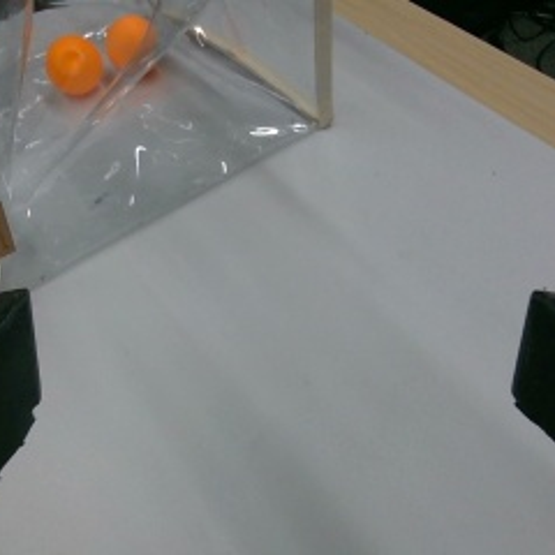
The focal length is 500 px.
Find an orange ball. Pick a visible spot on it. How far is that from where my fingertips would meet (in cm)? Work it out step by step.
Where the fingertips would meet: pixel (272, 306), depth ~ 11.2 cm
Orange ball: pixel (75, 68), depth ~ 37.7 cm
Ahead = object depth - fingertip depth = 37.7 - 11.2 = 26.5 cm
Right of the fingertips ~ -12.8 cm
Down from the fingertips ~ -16.4 cm
Straight-line distance = sqrt(ahead**2 + right**2 + down**2) = sqrt(26.5**2 + (-12.8)**2 + (-16.4)**2) = 33.7 cm
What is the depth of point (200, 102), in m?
0.36
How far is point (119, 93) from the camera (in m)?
0.37
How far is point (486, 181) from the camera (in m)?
0.31
